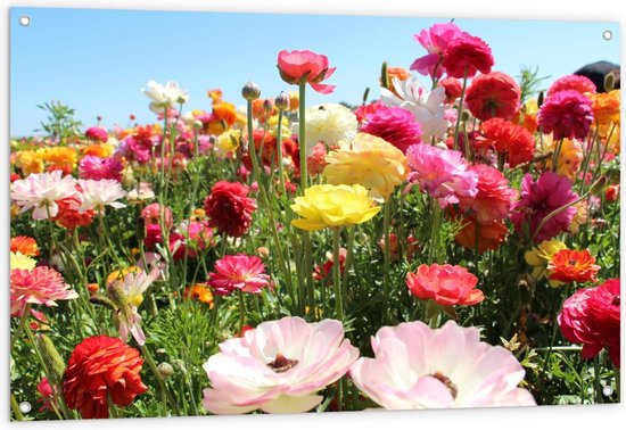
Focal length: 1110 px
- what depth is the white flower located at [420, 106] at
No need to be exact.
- Around 121 cm
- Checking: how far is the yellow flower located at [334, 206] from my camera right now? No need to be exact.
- Around 100 cm
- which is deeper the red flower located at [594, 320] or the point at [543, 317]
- The point at [543, 317]
